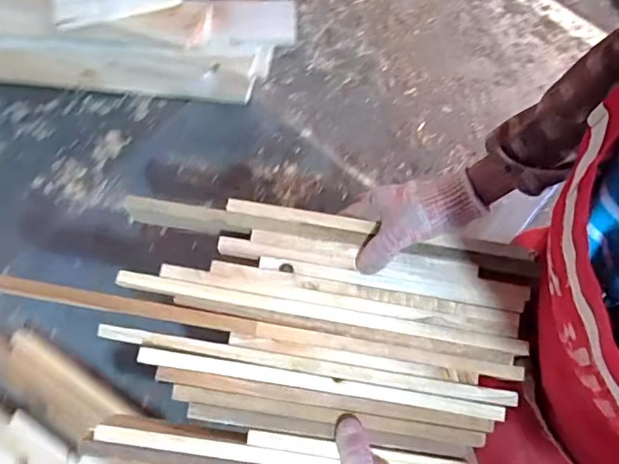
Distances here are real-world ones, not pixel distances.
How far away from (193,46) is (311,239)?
1.113 feet

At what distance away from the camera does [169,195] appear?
0.749 m

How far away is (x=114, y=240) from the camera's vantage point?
0.715m

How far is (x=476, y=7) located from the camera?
0.857 meters

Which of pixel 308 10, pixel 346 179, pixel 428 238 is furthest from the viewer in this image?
pixel 308 10

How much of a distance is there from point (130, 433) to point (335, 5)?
0.721 metres

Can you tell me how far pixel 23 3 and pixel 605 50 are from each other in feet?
2.335

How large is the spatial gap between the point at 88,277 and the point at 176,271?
25.5cm

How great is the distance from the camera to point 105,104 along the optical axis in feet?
2.623

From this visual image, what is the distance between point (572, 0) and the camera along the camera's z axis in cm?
85.3

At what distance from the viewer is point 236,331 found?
508 mm

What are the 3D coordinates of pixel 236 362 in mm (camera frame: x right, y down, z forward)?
(-71, 128, 496)

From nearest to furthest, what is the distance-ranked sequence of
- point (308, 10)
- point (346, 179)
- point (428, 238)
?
point (428, 238) < point (346, 179) < point (308, 10)

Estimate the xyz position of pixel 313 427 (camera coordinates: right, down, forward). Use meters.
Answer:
(0.004, 0.189, 0.487)

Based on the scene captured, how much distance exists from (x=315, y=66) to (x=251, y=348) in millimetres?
500

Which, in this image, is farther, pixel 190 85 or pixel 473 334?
pixel 190 85

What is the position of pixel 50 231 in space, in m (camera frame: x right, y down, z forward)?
(-0.373, -0.001, 0.730)

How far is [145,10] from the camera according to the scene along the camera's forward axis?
0.677 meters

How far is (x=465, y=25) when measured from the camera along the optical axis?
846mm

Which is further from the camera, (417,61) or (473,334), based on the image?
(417,61)

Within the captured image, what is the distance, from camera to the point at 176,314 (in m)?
0.506

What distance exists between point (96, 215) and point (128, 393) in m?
0.254
